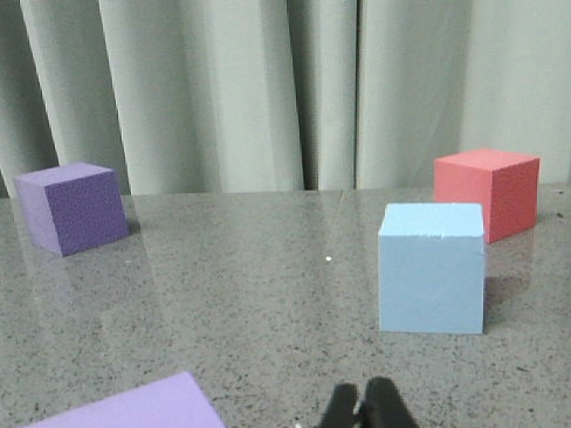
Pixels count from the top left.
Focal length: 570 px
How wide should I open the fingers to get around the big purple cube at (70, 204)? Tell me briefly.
Approximately 3.2 in.
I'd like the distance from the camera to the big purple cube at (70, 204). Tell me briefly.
18.6 in or so.
